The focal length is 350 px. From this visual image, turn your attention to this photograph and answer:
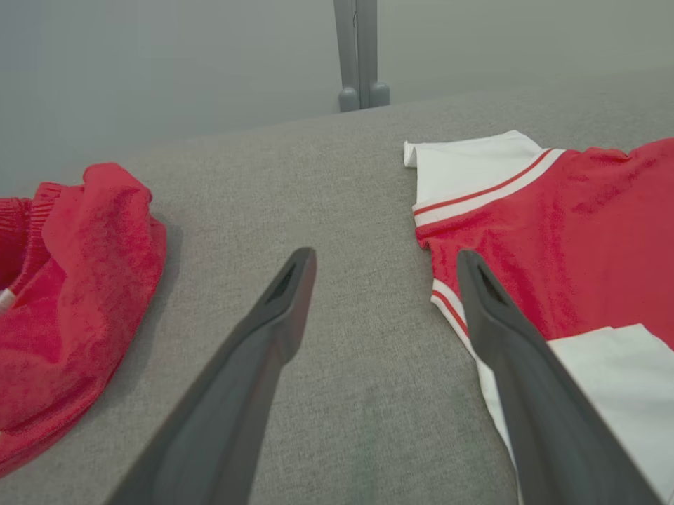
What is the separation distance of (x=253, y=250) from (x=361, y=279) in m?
0.089

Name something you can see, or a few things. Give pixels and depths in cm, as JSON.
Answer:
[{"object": "grey post", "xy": [365, 56], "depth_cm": 63.5}]

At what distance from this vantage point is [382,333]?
0.726ft

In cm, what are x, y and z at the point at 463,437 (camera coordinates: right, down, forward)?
(7.0, 10.3, 18.5)

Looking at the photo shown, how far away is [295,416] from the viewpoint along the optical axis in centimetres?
20.1

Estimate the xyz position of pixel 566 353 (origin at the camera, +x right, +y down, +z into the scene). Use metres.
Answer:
(0.129, 0.057, 0.181)

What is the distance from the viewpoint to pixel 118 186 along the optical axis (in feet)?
0.776

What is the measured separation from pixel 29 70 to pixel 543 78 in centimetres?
98.8

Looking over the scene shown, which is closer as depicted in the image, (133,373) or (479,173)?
(133,373)

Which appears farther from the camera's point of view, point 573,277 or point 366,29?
point 366,29

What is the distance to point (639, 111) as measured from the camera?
345 mm

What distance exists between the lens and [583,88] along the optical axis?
0.394m

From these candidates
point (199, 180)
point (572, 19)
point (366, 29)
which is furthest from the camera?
point (572, 19)

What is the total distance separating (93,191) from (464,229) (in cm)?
24.8

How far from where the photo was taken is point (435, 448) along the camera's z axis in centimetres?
18.4

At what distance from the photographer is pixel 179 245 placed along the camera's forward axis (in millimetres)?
286

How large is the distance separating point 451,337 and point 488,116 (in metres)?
0.272

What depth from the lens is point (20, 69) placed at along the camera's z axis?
21.30 inches
